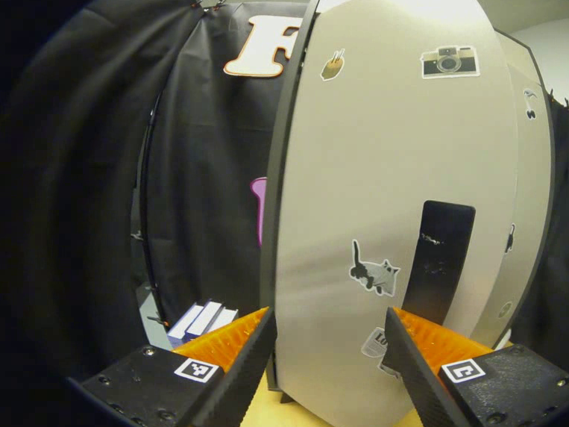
- What's the distance to the books located at (203,320) from the camera position? Answer in metres.
= 0.460
- Say the depth of the surface at (181,319). Answer in metres.
= 0.451
- the camera and the surface at (195,264) more than 0.9 m apart?
= Nope
- what is distance of the surface at (275,254) to the camera
Answer in metres.
= 0.313
